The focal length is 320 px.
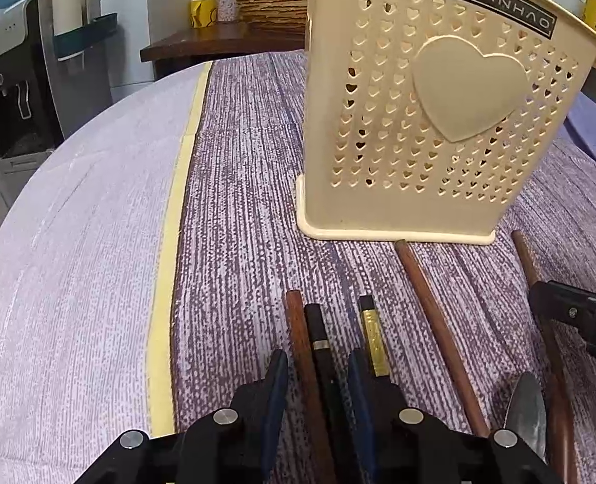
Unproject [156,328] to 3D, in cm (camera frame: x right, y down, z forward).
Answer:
(-6.7, 3.9, 13.3)

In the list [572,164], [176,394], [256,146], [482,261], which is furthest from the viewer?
[572,164]

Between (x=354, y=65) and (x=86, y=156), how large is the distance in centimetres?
25.8

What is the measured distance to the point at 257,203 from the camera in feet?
0.63

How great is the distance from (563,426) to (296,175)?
225 mm

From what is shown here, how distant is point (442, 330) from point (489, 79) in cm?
11.8

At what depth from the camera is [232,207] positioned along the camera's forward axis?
19.0cm

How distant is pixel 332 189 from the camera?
0.15 meters

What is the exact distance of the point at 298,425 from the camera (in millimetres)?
106

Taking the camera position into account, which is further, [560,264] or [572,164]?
[572,164]

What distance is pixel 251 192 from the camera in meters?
0.20

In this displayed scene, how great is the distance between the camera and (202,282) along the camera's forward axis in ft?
0.50

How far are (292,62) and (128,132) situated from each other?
26.1 cm

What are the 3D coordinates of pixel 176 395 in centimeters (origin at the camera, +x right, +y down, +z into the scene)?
(-5.2, 6.2, 11.2)

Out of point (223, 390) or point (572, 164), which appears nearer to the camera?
point (223, 390)

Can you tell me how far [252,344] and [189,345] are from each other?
0.03 meters

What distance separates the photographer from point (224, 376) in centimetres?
12.0

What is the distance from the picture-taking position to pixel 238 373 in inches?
4.76

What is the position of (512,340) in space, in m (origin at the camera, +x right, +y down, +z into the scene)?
(0.113, 0.049, 0.132)

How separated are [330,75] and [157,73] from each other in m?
0.85

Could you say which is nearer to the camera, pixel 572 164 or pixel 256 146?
pixel 256 146

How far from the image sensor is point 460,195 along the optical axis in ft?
0.50

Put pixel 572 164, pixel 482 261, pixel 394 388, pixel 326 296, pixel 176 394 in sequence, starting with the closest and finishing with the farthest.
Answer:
pixel 394 388 → pixel 176 394 → pixel 326 296 → pixel 482 261 → pixel 572 164
